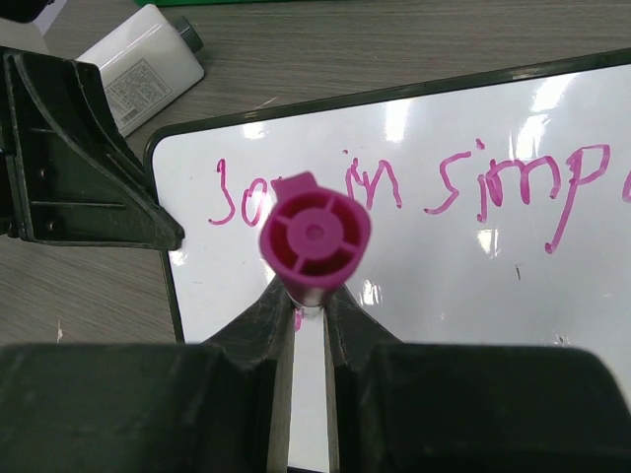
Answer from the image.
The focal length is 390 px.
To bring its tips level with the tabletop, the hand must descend 13.8cm.
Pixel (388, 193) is 11.7cm above the tabletop.
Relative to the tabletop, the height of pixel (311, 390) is 5.5cm.
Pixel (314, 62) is 0.0cm above the tabletop.
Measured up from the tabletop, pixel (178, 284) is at 8.8cm.
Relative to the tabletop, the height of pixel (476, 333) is 8.2cm.
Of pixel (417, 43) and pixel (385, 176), pixel (417, 43) is lower.
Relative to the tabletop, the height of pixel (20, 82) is 17.7cm.
